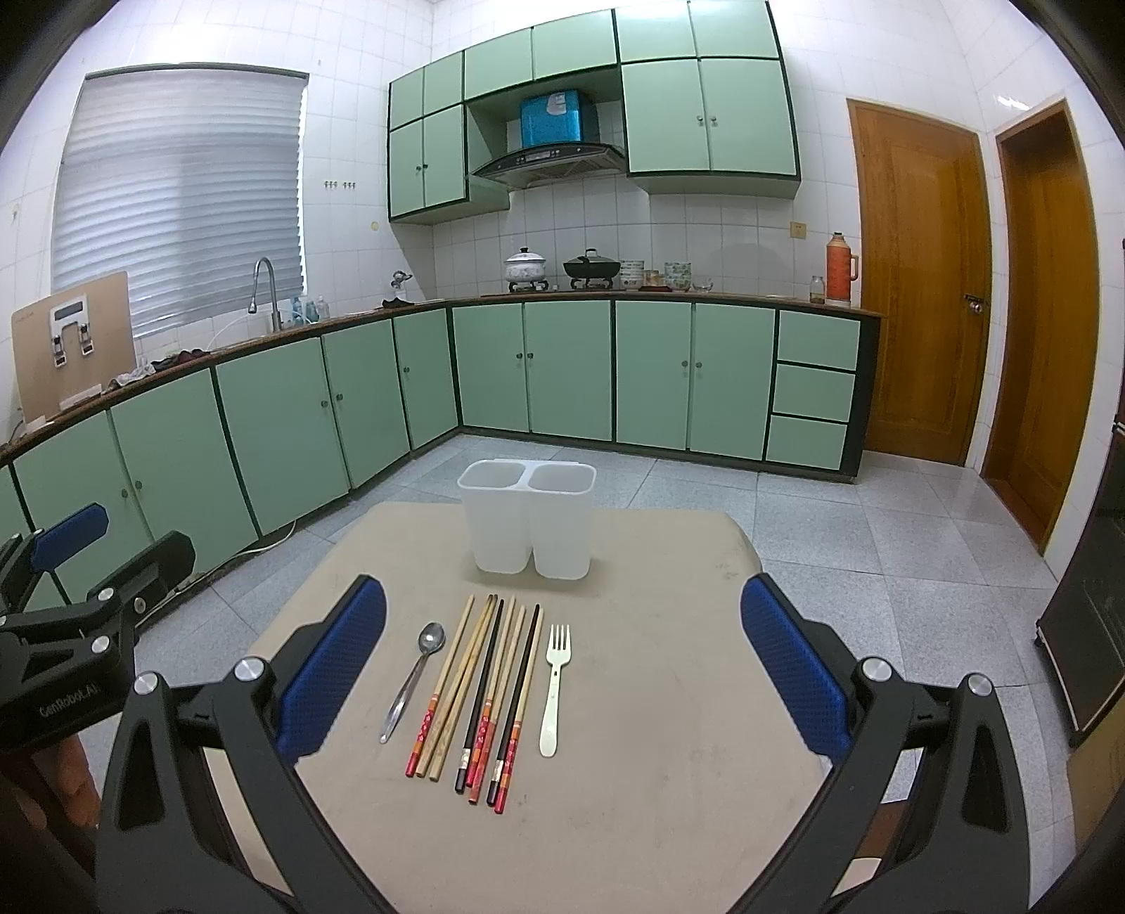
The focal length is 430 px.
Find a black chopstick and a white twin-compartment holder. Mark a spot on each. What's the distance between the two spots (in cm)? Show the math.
Black chopstick: pixel (474, 718), depth ≈ 32.0 cm
White twin-compartment holder: pixel (521, 505), depth ≈ 47.4 cm
Offset across the image ≈ 17.5 cm
Depth offset = 47.4 - 32.0 = 15.4 cm
Total distance = √(offset across the image² + depth offset²) = √(17.5² + 15.4²) = 23.3 cm
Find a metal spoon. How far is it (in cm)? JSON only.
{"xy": [431, 639], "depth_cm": 40.8}
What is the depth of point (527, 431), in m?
2.333
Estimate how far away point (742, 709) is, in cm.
31.3
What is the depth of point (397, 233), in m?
2.386
